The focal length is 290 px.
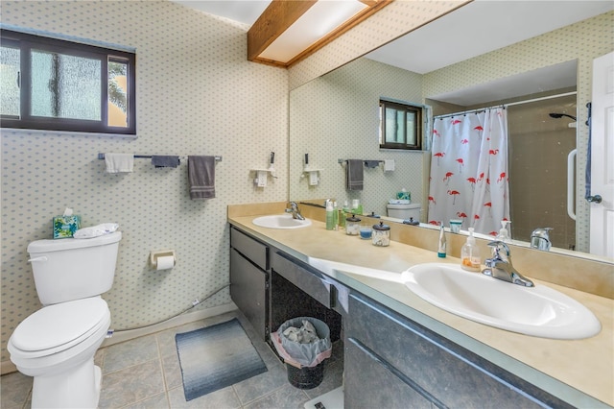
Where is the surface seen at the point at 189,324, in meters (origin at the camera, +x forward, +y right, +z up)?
(2.38, -0.95, -0.98)

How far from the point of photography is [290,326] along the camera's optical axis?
1.84 meters

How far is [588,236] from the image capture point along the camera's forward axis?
3.37 feet

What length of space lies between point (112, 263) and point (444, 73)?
2249mm

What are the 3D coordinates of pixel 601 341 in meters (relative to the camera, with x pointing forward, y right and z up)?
(0.71, 0.71, -0.33)

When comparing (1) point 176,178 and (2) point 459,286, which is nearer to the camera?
(2) point 459,286

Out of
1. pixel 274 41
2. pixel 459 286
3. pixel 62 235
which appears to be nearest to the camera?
pixel 459 286

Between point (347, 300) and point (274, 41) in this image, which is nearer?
point (347, 300)

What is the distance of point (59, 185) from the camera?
1.89m

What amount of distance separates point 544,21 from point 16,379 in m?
3.23

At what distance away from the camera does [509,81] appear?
3.89ft

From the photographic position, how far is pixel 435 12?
1.37m

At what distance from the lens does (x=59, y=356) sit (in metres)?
1.30

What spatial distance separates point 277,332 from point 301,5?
2007mm

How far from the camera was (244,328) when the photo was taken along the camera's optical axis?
2.30 meters

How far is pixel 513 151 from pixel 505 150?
0.12 ft

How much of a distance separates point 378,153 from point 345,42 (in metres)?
0.77

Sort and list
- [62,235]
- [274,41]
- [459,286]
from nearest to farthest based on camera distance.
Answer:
[459,286] → [62,235] → [274,41]

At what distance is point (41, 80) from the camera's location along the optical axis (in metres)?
1.88

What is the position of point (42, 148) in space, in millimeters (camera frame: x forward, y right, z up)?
(1829, -1649, 350)

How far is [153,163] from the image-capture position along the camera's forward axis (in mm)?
2100

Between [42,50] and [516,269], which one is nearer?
[516,269]

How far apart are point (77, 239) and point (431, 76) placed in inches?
88.0
